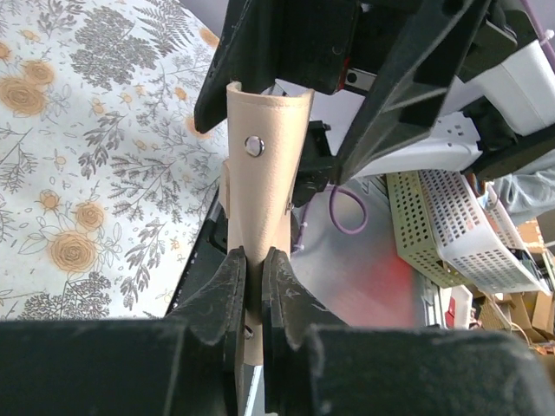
* **larger camera distance the tan wallet at column 262, row 173 or pixel column 133, row 170:** pixel column 133, row 170
* **pixel column 431, row 56 camera depth:** 17.4 cm
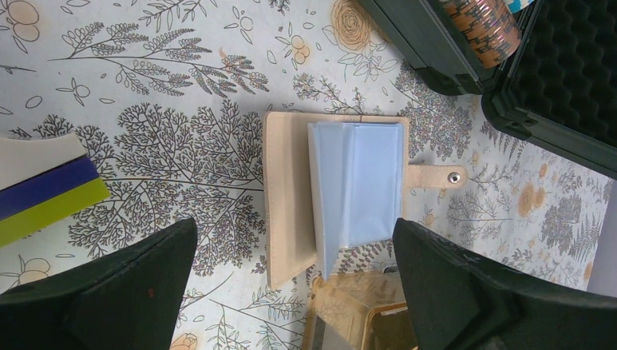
* **larger camera distance pixel column 45, row 326 or the tan wallet at column 337, row 189:** the tan wallet at column 337, row 189
* **pixel column 92, row 291 camera depth:** 7.3 cm
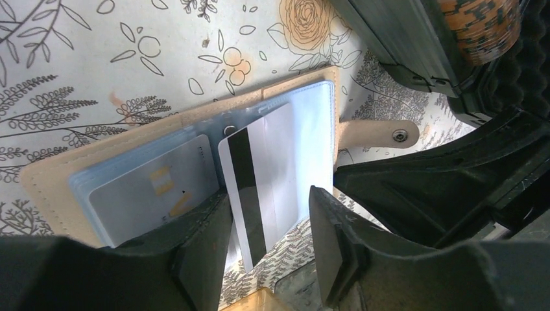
* **larger camera distance the open beige wallet at column 52, row 175 or pixel column 451, row 169:** pixel column 451, row 169
* **pixel column 151, row 201 camera depth:** 11.6 cm
